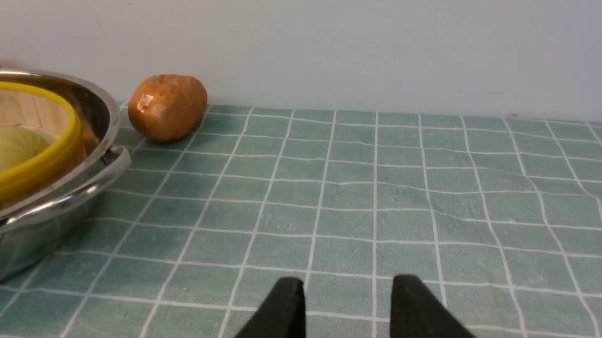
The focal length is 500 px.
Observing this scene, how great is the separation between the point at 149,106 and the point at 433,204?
10.74 inches

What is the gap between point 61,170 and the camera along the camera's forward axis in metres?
0.364

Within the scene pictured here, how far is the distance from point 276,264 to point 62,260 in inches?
6.05

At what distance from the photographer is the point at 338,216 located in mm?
396

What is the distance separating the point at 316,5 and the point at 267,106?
128mm

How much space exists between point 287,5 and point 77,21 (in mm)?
229

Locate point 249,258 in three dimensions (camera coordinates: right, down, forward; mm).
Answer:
(-37, 64, 362)

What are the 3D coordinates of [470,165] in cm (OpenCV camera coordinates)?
(15.2, -0.4, 44.7)

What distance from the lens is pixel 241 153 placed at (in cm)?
49.2

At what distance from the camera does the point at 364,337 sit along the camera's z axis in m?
0.294

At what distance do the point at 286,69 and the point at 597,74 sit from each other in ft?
1.027

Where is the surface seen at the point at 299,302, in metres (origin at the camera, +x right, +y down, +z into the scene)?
(0.000, 0.027, 0.102)

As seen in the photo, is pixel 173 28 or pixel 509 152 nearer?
pixel 509 152

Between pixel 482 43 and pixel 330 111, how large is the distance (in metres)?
0.171

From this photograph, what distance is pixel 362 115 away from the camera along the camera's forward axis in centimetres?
54.5

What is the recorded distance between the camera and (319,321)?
30.7cm

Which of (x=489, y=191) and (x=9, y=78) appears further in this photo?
(x=9, y=78)

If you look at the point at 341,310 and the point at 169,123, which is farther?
the point at 169,123

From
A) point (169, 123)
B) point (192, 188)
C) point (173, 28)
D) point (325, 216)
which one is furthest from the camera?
point (173, 28)

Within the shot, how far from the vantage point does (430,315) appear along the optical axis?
0.092m

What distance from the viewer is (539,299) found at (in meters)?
0.306

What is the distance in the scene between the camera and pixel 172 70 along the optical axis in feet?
1.879

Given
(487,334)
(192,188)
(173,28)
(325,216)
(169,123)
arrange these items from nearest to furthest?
(487,334), (325,216), (192,188), (169,123), (173,28)
